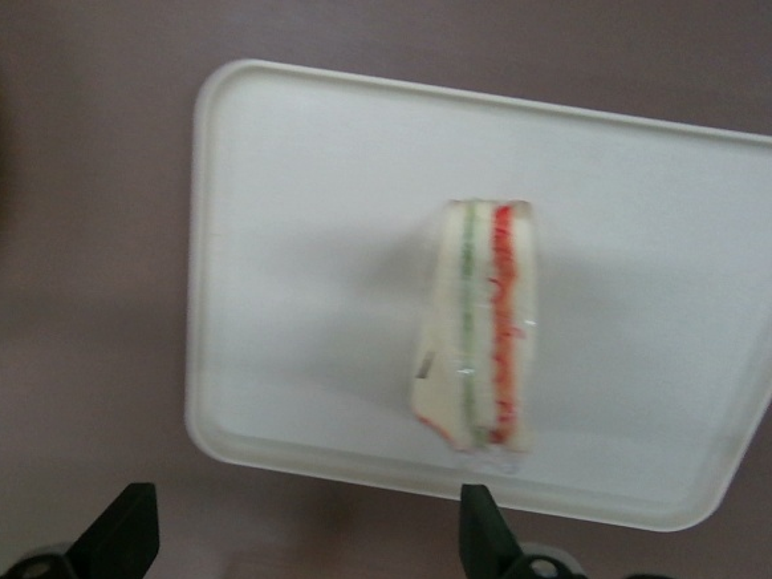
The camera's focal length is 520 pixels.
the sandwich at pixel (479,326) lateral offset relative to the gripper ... Right 8 cm.
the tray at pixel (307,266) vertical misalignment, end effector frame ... Up 6 cm.
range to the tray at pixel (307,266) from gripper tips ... 19 cm.
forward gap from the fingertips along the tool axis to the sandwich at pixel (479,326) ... 11 cm.
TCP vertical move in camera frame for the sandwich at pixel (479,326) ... Up.
